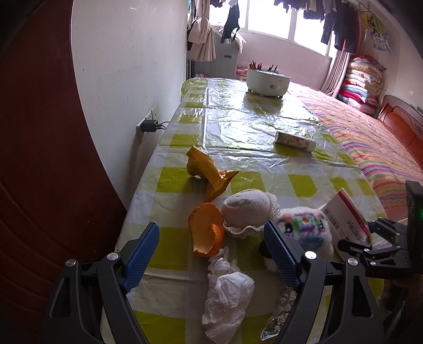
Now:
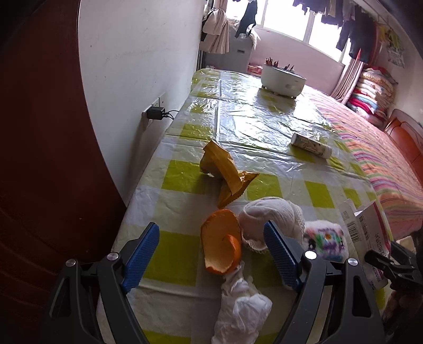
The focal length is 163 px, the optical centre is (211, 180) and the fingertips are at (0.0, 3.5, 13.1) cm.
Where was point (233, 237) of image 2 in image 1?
[214, 225]
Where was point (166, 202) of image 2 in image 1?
[160, 202]
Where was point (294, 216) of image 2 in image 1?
[269, 203]
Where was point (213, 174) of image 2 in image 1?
[199, 176]
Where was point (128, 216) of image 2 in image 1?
[129, 217]
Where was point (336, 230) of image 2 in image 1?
[314, 214]
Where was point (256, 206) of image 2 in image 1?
[234, 197]
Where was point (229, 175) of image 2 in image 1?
[210, 174]
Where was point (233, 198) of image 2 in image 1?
[216, 194]
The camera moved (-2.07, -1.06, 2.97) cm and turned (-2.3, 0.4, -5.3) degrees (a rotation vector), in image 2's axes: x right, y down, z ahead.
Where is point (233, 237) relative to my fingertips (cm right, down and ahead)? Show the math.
Match in image 1: (214, 225)
Lens distortion: small
Without the rotation = (214, 225) rotated by (2.3, -0.4, 5.3) degrees = (209, 218)
Disparity in x = 209 - 233 = -24 px
Pixels from centre = 209 - 211 = -2 px
Depth = (focal length × move right - pixels from centre × move ahead) / disparity = (163 × (-2.07) - (-2) × 2.97) / (-24) = (-337.41 - (-5.94)) / (-24) = -331.47 / (-24) = 13.8 cm
Right of the camera ≈ 1.9 cm
Down from the camera ≈ 5.1 cm
From the fingertips = (right, down, depth) - fingertips = (1.9, 5.1, 13.8) - (0.0, 3.5, 13.1) = (1.9, 1.6, 0.7) cm
Is that point where the fingertips would close? maybe
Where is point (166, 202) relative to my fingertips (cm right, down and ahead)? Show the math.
Match in image 1: (160, 202)
Lens distortion: small
Without the rotation = (160, 202) rotated by (2.3, -0.4, 5.3) degrees = (157, 191)
Disparity in y = 191 - 202 = -11 px
Pixels from centre = 191 - 180 = 11 px
Depth = (focal length × move down - pixels from centre × move ahead) / disparity = (163 × (-1.06) - 11 × 2.97) / (-11) = (-172.78 - 32.67) / (-11) = -205.45 / (-11) = 18.7 cm
Right of the camera ≈ -5.4 cm
Down from the camera ≈ 2.6 cm
From the fingertips = (right, down, depth) - fingertips = (-5.4, 2.6, 18.7) - (0.0, 3.5, 13.1) = (-5.4, -0.9, 5.6) cm
Is that point where the fingertips would close? no
